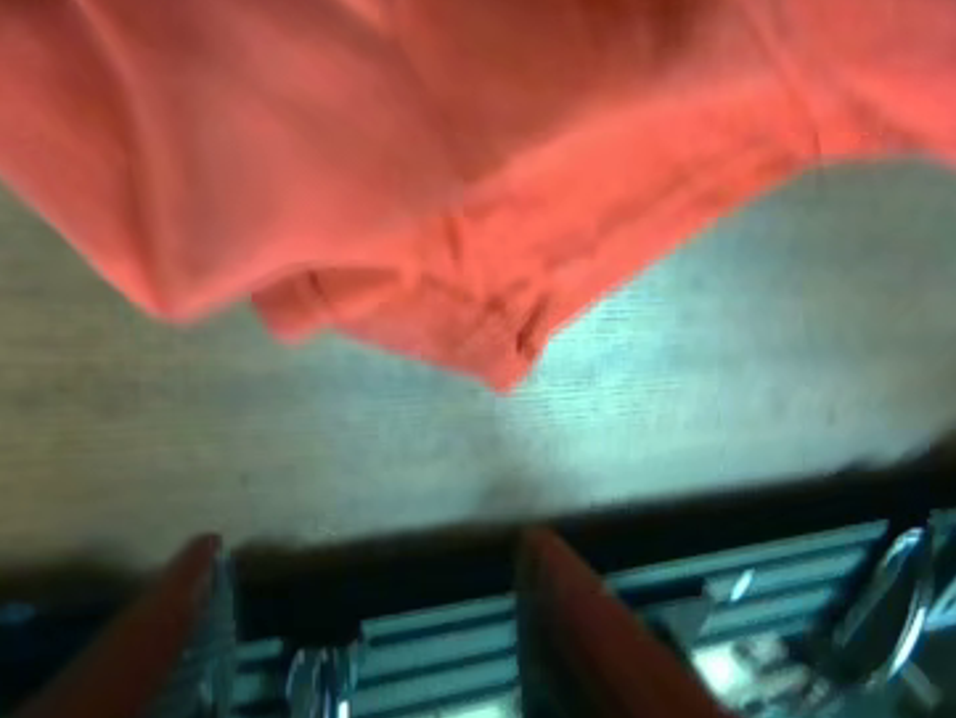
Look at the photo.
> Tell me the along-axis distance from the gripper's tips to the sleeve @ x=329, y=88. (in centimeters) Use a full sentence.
Moving straight along its axis, the tool tip reaches the level of the sleeve @ x=329, y=88 after 7.6 centimeters.
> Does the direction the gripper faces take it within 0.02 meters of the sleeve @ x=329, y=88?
no
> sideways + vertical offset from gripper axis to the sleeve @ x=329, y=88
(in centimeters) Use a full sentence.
In the gripper's frame, pointing the fingers straight at the sleeve @ x=329, y=88 calls for a shift of 0.8 centimeters to the left and 3.5 centimeters up.
